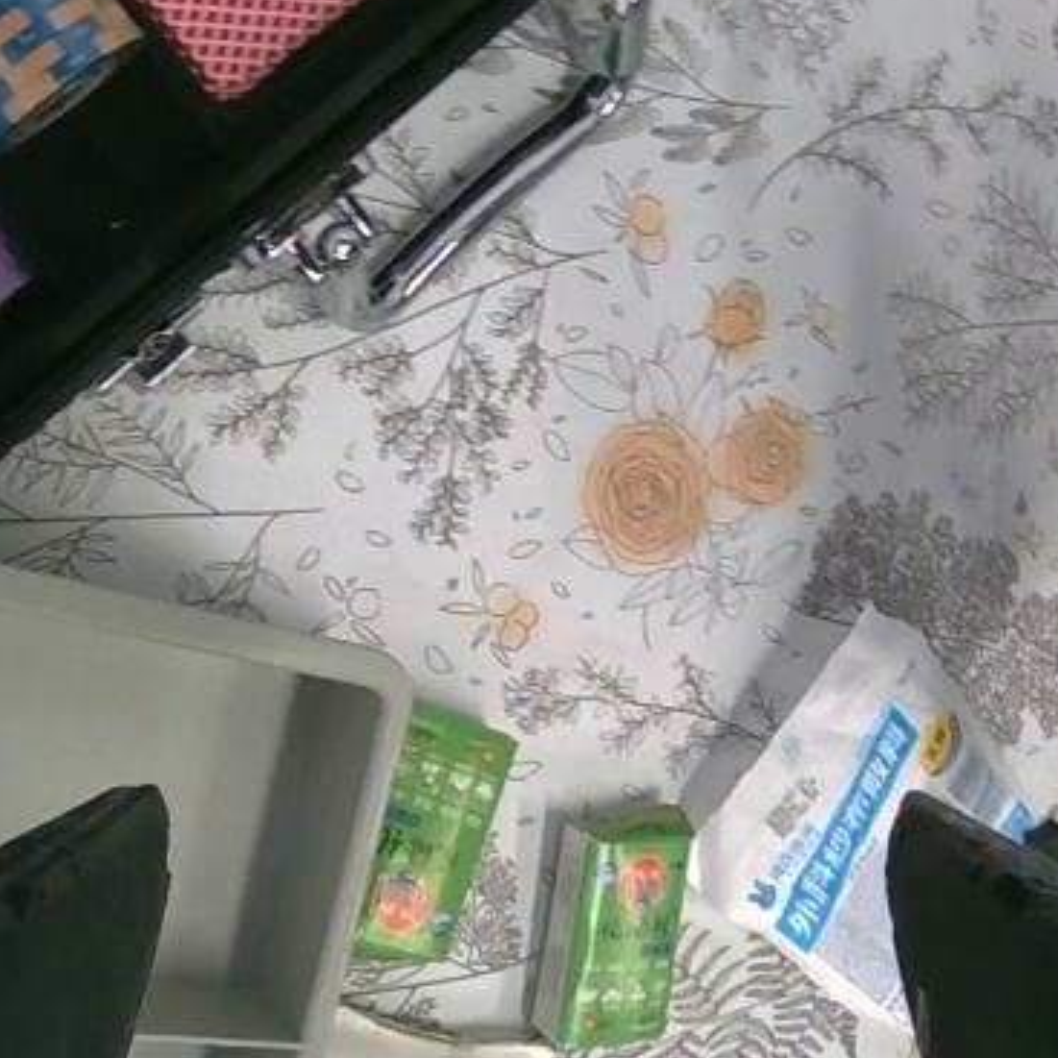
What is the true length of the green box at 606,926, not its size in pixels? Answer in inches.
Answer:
2.4
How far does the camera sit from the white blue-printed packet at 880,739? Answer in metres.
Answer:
0.363
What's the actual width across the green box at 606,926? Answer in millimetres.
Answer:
35
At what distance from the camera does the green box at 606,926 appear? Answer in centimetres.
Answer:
32.3
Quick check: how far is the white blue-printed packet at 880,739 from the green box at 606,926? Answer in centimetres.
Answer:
10.2
